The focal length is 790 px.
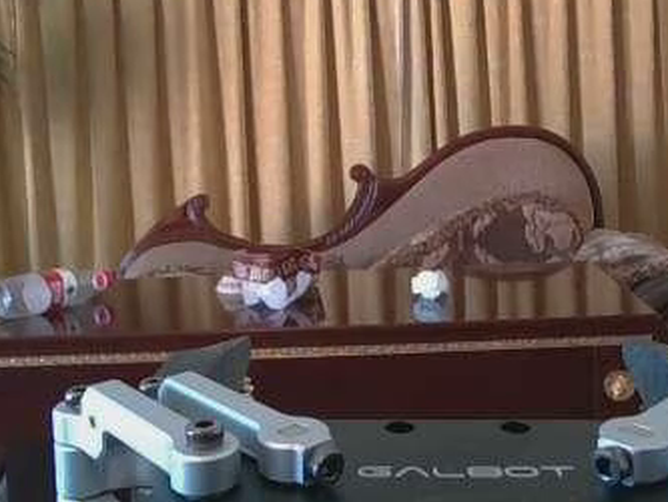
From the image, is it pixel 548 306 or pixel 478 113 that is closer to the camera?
pixel 548 306

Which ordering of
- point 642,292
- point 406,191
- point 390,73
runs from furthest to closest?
point 390,73
point 406,191
point 642,292

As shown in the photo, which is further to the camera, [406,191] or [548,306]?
[406,191]

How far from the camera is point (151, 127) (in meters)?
3.298

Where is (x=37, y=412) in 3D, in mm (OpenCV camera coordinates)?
(-412, 222, 1159)

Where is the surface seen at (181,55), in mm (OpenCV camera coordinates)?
(-625, -811, 3235)

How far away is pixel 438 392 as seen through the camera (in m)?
1.093

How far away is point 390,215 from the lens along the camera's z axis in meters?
2.683

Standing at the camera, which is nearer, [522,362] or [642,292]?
[522,362]

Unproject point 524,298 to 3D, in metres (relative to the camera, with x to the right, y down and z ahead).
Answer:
(0.292, 0.071, 1.193)

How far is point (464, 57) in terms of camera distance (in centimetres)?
313.0

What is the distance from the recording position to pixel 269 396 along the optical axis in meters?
1.125

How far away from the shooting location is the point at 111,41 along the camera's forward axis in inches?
128.18

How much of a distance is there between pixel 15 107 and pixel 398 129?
1596 millimetres

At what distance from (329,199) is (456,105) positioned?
650 mm

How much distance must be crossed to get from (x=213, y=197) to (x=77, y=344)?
2.182 metres

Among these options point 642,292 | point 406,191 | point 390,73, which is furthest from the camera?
point 390,73

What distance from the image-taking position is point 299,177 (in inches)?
128.33

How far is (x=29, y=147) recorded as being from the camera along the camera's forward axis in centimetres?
333.1

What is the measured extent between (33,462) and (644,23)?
2.680 metres

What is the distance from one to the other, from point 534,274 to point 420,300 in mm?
257

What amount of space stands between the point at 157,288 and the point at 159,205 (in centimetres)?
194.4

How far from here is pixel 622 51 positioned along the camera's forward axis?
3.068 m
